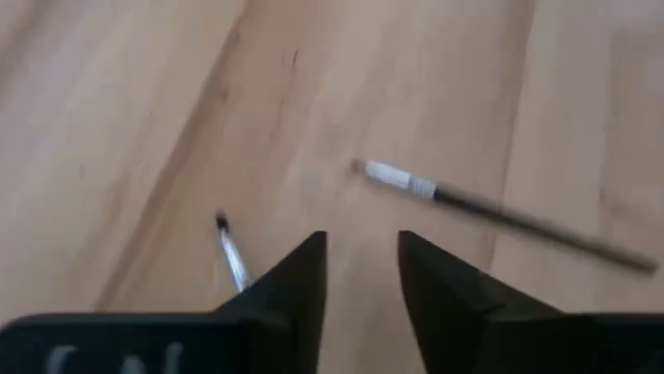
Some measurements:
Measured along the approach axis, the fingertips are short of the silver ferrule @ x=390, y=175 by 4 cm.
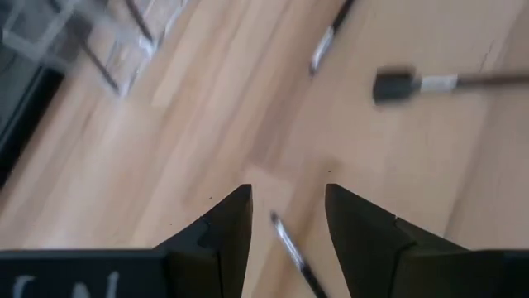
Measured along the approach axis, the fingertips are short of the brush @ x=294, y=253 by 5 cm.
